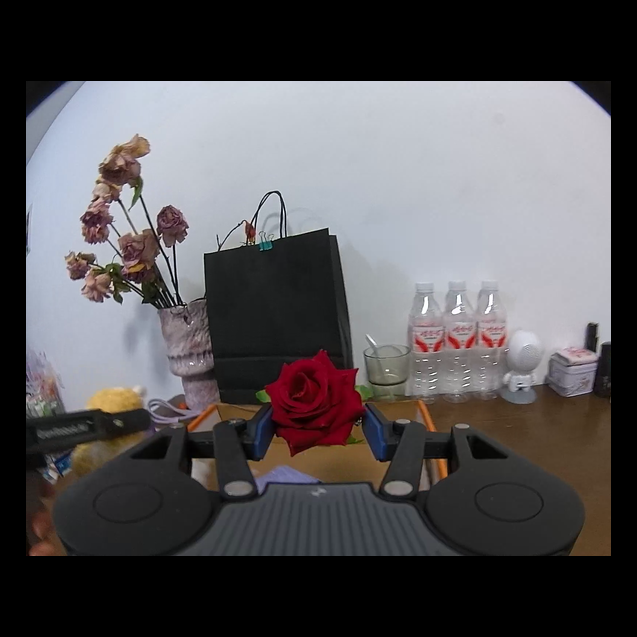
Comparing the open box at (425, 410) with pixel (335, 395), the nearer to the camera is pixel (335, 395).
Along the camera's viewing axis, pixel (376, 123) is 16 inches out.
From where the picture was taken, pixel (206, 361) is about 20 inches away.
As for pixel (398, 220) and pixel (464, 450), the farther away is pixel (398, 220).
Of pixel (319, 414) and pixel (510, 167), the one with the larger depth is pixel (510, 167).
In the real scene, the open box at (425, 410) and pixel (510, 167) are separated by 20 inches, point to point.
